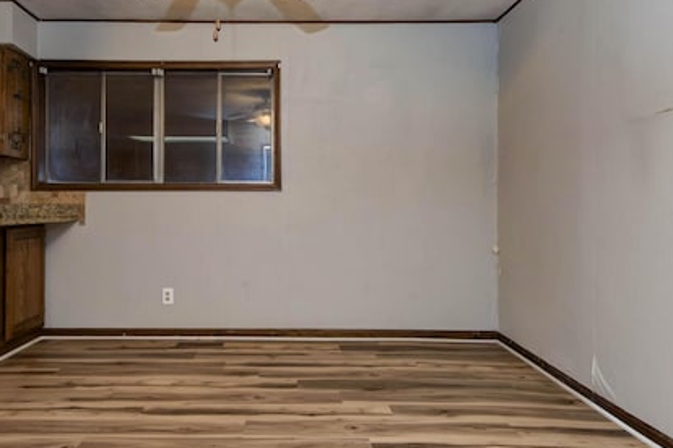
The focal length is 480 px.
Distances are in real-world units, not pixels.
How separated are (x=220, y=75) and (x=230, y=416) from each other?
2.45 meters

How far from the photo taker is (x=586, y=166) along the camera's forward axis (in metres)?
2.68

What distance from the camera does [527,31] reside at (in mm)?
3271

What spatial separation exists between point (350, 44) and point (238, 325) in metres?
2.30

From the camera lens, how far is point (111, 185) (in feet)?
11.4

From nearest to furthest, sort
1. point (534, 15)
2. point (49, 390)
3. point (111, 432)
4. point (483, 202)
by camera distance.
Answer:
point (111, 432), point (49, 390), point (534, 15), point (483, 202)

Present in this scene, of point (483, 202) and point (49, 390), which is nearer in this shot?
point (49, 390)

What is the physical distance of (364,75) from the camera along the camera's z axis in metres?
3.65

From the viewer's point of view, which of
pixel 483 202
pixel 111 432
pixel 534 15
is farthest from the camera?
pixel 483 202

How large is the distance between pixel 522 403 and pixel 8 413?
2.59 meters

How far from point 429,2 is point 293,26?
100 centimetres

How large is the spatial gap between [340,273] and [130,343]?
5.34ft

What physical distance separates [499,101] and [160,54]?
8.49ft

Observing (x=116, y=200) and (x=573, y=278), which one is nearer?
(x=573, y=278)

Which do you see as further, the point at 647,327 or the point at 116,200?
the point at 116,200

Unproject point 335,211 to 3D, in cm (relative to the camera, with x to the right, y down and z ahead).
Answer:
(-2, -10, 366)

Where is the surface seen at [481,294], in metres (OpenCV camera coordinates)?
(1.08, 0.53, 3.79)

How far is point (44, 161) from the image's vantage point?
3.46 meters

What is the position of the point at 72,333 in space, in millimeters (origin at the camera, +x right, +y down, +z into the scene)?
(-2012, 831, 3498)

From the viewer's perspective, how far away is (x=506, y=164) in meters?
3.61

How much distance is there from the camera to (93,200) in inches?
137

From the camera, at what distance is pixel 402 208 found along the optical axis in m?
3.70

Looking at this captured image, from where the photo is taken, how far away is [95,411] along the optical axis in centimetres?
231
